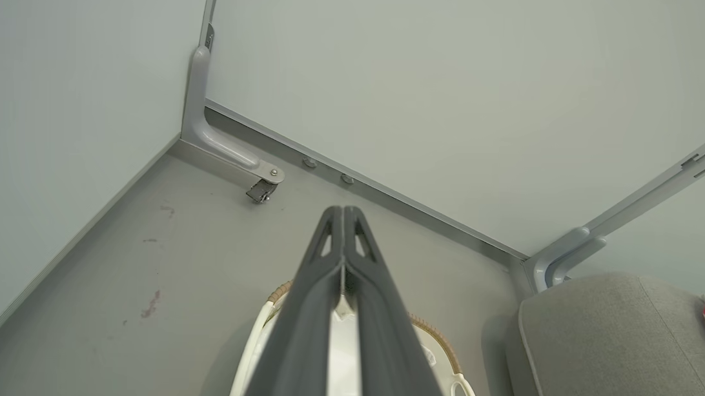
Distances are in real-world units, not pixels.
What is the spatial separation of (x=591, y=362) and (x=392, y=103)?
0.548 meters

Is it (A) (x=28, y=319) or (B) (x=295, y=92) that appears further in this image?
(B) (x=295, y=92)

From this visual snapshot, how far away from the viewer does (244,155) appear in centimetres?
60.1

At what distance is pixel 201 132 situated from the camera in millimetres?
559

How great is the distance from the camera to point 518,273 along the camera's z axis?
90.8cm

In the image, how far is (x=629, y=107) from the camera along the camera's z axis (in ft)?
1.949

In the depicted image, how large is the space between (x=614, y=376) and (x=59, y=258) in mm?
767

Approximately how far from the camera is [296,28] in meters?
0.553

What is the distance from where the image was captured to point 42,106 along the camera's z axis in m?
0.235

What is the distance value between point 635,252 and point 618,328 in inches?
19.26

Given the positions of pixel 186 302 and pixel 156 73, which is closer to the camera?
pixel 156 73

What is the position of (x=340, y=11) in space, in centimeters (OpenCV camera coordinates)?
(-2.0, -31.7, 52.9)

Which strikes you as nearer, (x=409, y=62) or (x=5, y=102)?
(x=5, y=102)

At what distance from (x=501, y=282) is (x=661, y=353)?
0.444 m

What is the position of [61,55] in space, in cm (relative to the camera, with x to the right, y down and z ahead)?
(-23.4, -11.5, 23.0)

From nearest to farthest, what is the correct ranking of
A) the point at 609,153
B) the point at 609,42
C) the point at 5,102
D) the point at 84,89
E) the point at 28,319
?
the point at 5,102 < the point at 84,89 < the point at 28,319 < the point at 609,42 < the point at 609,153

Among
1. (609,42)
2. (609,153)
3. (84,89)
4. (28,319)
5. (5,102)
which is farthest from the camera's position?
(609,153)

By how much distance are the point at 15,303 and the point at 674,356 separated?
0.823m

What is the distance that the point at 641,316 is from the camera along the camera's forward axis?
476 millimetres

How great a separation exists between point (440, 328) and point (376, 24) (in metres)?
0.606

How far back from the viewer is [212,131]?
0.577m

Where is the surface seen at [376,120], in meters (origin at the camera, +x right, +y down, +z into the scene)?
(0.049, -0.162, 0.658)

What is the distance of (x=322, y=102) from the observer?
2.103ft
